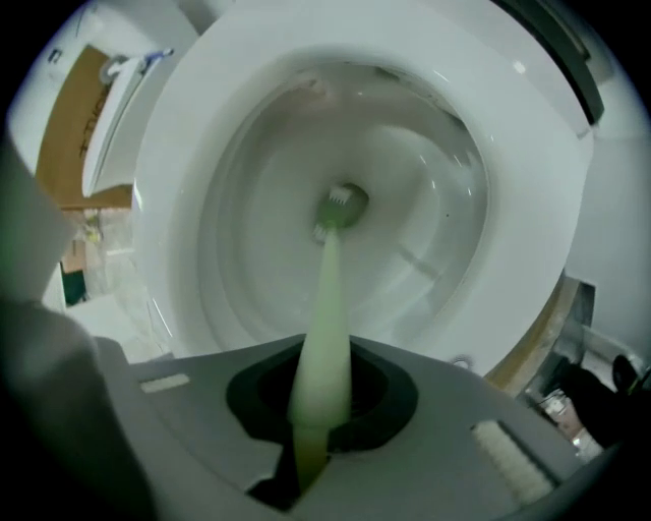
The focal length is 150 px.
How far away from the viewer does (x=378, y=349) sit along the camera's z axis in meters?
0.077

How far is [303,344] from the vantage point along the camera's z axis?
8.8cm

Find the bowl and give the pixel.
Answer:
[244,235]

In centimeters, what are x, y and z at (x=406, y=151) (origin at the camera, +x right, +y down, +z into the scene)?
(12.5, -17.1, 20.0)

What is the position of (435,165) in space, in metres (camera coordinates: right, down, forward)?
(0.164, -0.142, 0.185)

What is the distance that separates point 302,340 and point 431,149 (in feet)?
0.944

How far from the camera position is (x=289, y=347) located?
0.079 meters

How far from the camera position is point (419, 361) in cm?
6.1

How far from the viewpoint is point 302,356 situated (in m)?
0.081

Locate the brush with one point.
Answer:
(329, 304)

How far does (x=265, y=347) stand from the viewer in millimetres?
75

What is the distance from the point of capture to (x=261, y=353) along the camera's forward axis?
67 millimetres

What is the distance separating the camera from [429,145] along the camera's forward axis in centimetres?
17.2
